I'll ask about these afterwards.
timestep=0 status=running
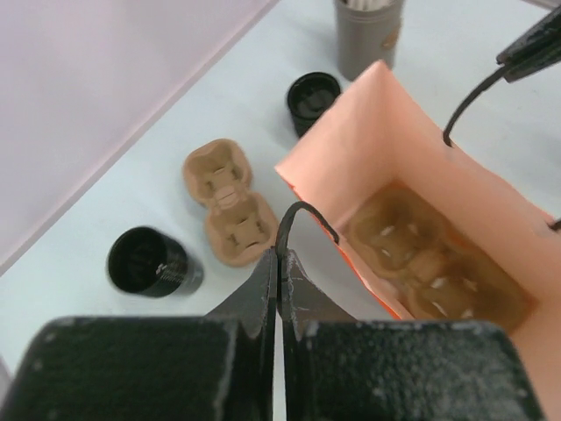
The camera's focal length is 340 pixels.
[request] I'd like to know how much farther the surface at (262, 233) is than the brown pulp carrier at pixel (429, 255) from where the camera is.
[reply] 14.5 cm behind.
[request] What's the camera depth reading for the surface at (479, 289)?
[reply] The surface at (479, 289) sits about 37.0 cm away.
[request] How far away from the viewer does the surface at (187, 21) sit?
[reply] 64.3 cm or so.
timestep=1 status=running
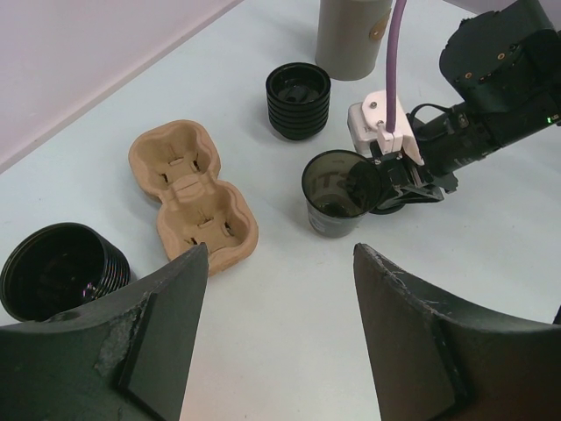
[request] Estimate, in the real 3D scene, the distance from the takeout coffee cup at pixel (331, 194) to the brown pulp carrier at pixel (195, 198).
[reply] About 16.9 cm, straight-line.
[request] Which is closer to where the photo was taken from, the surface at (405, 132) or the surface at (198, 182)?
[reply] The surface at (405, 132) is the nearer one.
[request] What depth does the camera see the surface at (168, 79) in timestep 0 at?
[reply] The depth is 69.0 cm.
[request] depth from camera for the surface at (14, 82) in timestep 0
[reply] About 49.7 cm from the camera.
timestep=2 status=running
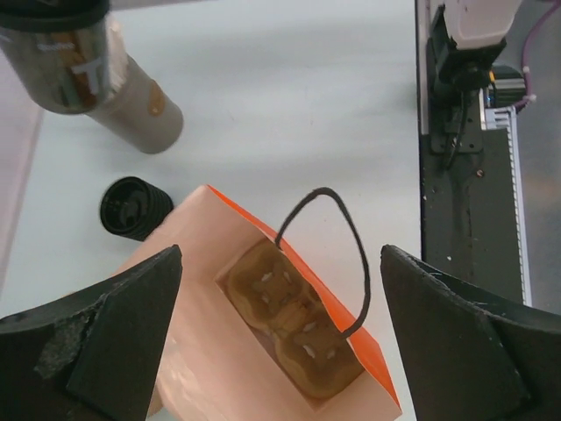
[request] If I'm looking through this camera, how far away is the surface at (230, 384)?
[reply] I'd say 32.2 cm.
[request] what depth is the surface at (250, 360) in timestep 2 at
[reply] Estimated at 39.5 cm.
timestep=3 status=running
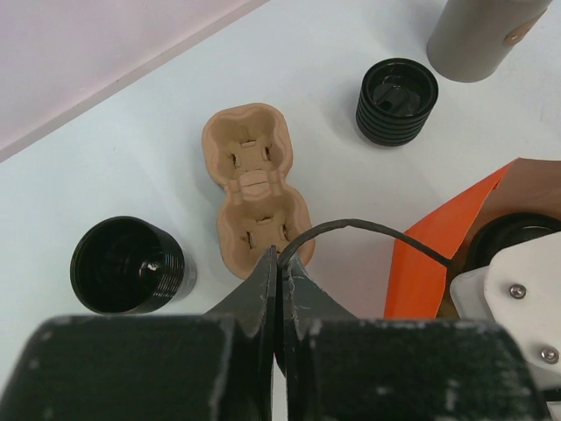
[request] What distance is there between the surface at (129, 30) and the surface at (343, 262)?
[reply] Roughly 43.9 cm.
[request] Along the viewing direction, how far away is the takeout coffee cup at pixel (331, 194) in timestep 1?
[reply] It's about 43.6 cm away.
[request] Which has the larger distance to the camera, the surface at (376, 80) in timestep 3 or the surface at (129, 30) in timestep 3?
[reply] The surface at (129, 30) in timestep 3 is the farther one.
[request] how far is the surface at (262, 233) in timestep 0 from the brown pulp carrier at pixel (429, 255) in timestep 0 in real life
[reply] Somewhere around 25.4 cm.
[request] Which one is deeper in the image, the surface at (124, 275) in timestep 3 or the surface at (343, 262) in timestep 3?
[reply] The surface at (343, 262) in timestep 3 sits farther back.
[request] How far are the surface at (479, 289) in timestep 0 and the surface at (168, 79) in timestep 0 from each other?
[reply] My estimate is 65.4 cm.
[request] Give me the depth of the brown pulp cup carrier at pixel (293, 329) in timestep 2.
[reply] Depth: 46.4 cm.
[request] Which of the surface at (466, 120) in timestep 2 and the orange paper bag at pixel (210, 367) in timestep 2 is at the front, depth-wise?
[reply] Closer: the orange paper bag at pixel (210, 367) in timestep 2
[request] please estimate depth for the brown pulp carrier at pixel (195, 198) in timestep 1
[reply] Depth: 40.6 cm.
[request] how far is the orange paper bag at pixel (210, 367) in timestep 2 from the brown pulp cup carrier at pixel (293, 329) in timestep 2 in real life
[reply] Roughly 17.1 cm in a straight line.
